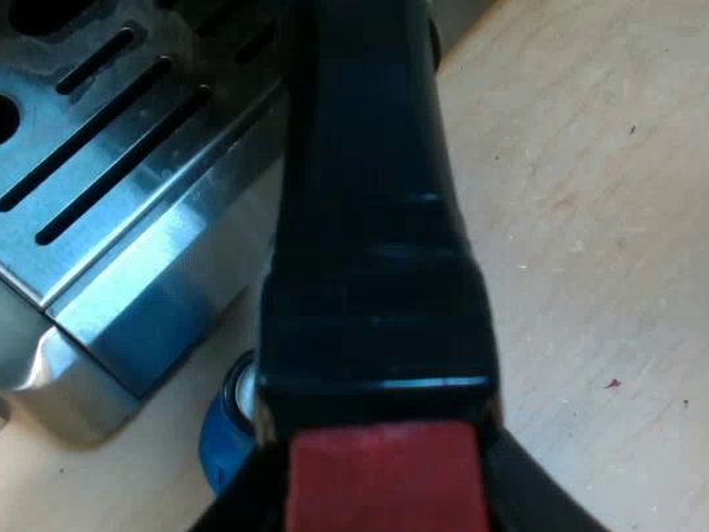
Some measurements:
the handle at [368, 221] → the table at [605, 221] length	21.6 cm
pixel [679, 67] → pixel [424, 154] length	25.8 cm
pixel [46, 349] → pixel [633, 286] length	19.3 cm
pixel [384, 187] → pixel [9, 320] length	14.8 cm
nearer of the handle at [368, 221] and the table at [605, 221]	the handle
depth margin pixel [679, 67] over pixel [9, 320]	11.1 cm
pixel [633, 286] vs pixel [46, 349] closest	pixel [46, 349]
